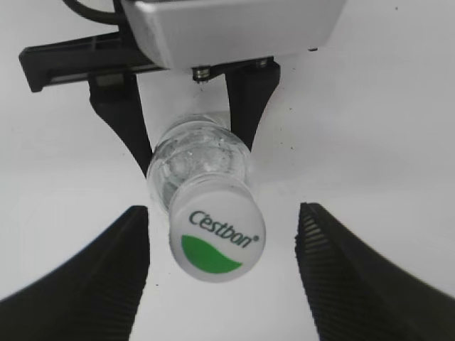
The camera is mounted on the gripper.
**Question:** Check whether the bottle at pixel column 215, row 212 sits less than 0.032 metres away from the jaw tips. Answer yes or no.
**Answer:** Yes

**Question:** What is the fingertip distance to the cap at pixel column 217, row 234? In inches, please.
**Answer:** I'd put it at 0.4 inches.

